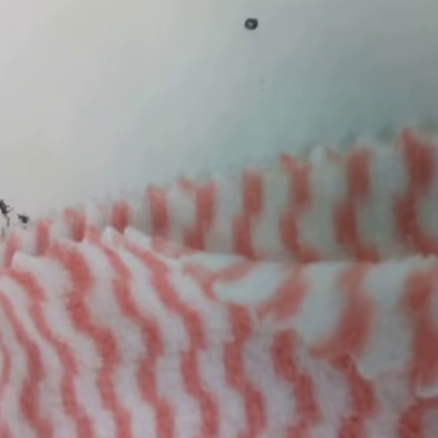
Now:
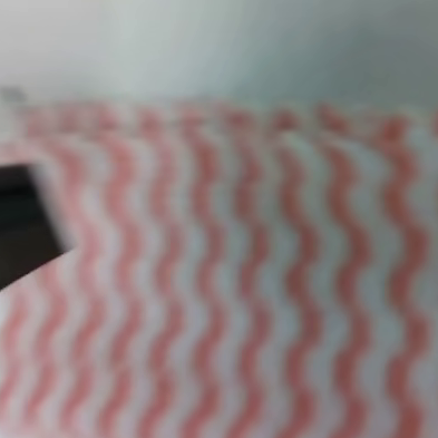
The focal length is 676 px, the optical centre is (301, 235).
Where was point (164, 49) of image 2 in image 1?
[164, 156]
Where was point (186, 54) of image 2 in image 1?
[186, 155]
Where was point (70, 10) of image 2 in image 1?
[70, 138]
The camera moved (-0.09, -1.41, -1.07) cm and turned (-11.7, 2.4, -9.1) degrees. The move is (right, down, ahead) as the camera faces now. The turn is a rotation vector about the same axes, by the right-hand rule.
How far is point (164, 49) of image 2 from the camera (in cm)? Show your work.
Same point in image 1: (164, 156)
Lens distortion: small
Without the rotation = (164, 156) rotated by (11.7, -2.4, 9.1) degrees = (153, -15)
Parallax in y = -15 - 49 = -64 px
Pixels from centre = -15 - 235 = -250 px
Depth = (focal length * move down - pixels from centre * move ahead) / parallax = (676 * (-1.41) - (-250) * (-1.07)) / (-64) = (-953.16 - 267.5) / (-64) = -1220.66 / (-64) = 19.1 cm
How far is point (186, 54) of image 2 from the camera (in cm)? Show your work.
Same point in image 1: (186, 155)
Lens distortion: small
Without the rotation = (186, 155) rotated by (11.7, -2.4, 9.1) degrees = (177, -12)
Parallax in y = -12 - 54 = -66 px
Pixels from centre = -12 - 235 = -247 px
Depth = (focal length * move down - pixels from centre * move ahead) / parallax = (676 * (-1.41) - (-247) * (-1.07)) / (-66) = (-953.16 - 264.29) / (-66) = -1217.45 / (-66) = 18.4 cm
